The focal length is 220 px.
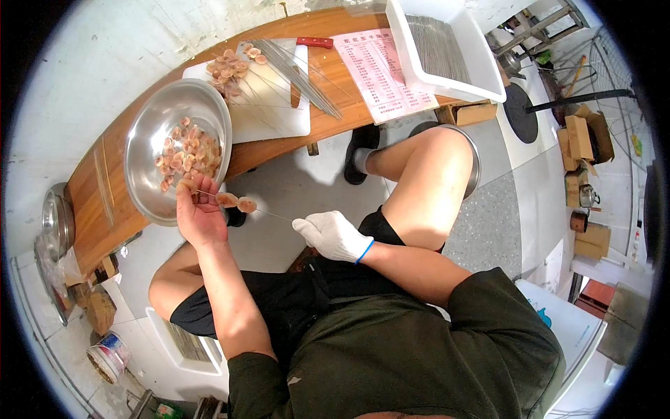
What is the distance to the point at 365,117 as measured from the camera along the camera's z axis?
481 mm

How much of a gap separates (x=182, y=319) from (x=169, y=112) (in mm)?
478

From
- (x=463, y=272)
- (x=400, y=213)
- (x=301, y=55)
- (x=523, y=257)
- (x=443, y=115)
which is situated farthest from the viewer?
(x=523, y=257)

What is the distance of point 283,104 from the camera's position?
1.469 ft

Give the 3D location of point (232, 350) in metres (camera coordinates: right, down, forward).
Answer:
(-0.169, 0.226, 0.273)

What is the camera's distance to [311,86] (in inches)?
17.83

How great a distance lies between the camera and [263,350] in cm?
30.1

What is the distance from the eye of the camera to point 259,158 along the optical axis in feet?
1.564

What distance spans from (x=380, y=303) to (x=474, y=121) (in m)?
0.811

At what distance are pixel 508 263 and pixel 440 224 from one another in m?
1.046

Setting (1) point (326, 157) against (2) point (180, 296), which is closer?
(2) point (180, 296)

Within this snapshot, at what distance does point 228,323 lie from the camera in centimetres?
28.4

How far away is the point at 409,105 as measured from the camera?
1.597ft

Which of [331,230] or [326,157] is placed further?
[326,157]

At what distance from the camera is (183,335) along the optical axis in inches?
28.50

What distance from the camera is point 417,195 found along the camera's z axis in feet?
1.219

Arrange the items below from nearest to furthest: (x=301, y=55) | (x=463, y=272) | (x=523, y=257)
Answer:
(x=463, y=272), (x=301, y=55), (x=523, y=257)

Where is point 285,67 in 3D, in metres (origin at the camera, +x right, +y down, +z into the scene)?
(-0.125, -0.371, 0.439)

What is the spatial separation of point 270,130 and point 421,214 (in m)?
0.371

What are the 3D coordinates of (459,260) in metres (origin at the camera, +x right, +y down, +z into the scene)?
(0.601, 0.221, 0.898)

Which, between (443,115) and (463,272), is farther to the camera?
(443,115)

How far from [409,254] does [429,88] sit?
46.2 centimetres

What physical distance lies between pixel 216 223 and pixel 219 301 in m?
0.127
